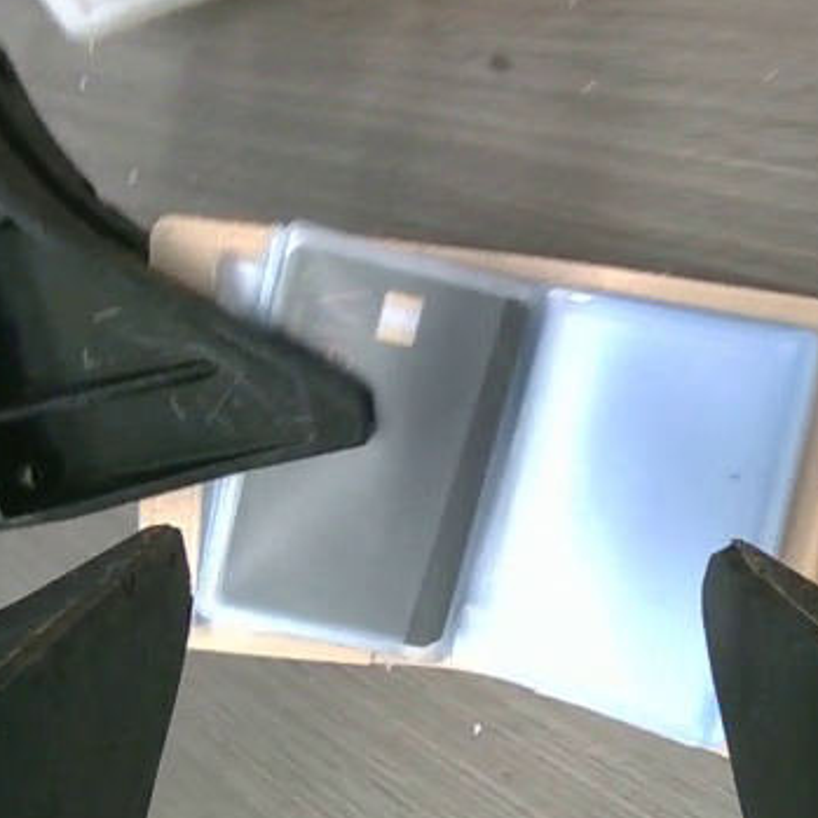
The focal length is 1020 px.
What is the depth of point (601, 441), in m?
0.23
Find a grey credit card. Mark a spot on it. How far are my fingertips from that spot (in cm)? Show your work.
Where the fingertips would meet: at (444, 558), depth ≈ 14.9 cm
Grey credit card: at (352, 521), depth ≈ 23.2 cm
Ahead = object depth - fingertip depth = 23.2 - 14.9 = 8.3 cm
Right of the fingertips ≈ -2.3 cm
Down from the fingertips ≈ 0.1 cm
Total distance = sqrt(ahead^2 + right^2 + down^2) = sqrt(8.3^2 + (-2.3)^2 + 0.1^2) = 8.6 cm
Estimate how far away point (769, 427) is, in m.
0.21
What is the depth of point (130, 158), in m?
0.38
